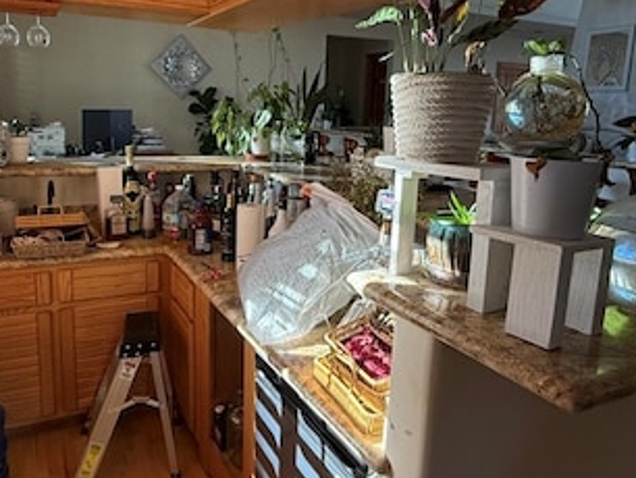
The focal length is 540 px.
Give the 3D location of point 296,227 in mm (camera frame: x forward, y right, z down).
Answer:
(1667, -75, -43)

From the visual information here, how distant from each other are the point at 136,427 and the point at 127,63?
5.35 metres

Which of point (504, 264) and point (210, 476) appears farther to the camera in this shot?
point (210, 476)

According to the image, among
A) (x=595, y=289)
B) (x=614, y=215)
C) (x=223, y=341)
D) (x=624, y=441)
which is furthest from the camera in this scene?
(x=223, y=341)

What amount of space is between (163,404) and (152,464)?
12.7 inches

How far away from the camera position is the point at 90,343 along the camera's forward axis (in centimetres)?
240

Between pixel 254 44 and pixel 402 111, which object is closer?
pixel 402 111

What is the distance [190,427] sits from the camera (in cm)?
239

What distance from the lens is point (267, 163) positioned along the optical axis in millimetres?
2401

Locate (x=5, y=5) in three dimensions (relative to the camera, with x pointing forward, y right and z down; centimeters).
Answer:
(219, -137, -102)

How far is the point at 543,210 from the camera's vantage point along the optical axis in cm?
78

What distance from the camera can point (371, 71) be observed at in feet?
27.4

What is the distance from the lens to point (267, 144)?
2462 millimetres

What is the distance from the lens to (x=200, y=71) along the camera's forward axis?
6.95 m

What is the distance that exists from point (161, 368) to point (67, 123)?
525 centimetres

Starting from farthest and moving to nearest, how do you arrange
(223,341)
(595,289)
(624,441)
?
(223,341) > (624,441) > (595,289)

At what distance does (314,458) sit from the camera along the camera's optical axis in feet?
4.43

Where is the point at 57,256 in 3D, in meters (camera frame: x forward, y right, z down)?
(2.27, -1.14, 0.07)

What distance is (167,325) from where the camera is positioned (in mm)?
2500

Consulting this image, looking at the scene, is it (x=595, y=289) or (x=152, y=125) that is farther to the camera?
(x=152, y=125)

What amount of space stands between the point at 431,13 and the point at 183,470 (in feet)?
6.71

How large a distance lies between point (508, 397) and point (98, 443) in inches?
65.6

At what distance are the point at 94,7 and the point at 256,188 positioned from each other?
3.85 feet
